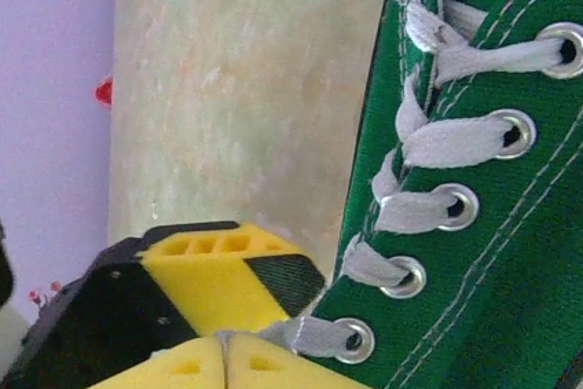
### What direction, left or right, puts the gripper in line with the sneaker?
right

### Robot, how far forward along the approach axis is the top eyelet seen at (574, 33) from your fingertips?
1.7 centimeters

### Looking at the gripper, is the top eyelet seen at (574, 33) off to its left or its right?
right

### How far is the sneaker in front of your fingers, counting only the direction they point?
1.3 centimeters

